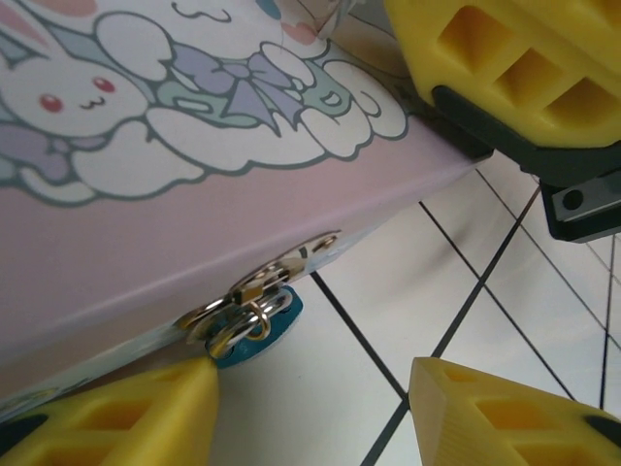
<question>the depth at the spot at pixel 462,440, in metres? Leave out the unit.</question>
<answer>0.065</answer>
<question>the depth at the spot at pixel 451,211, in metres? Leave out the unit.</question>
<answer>0.235</answer>
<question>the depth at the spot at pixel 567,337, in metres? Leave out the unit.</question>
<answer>0.238</answer>
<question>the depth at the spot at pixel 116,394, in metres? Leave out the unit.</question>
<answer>0.072</answer>
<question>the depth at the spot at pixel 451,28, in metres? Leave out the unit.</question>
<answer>0.071</answer>
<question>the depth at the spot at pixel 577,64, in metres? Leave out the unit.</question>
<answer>0.064</answer>
